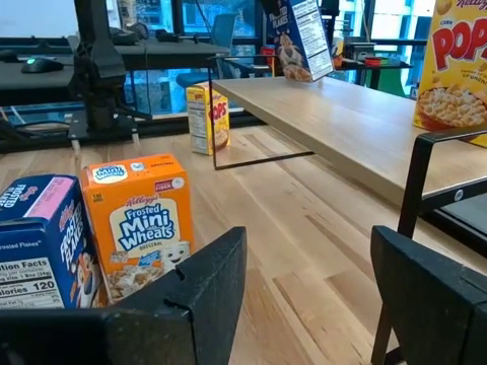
Q: Would pulling the blue cereal box at 28,251 to the left bring it closer to the centre of the photo?
A: no
Q: Would you be wrong to say the orange box at 137,188 is in neither the centre nor the right of the picture?
A: no
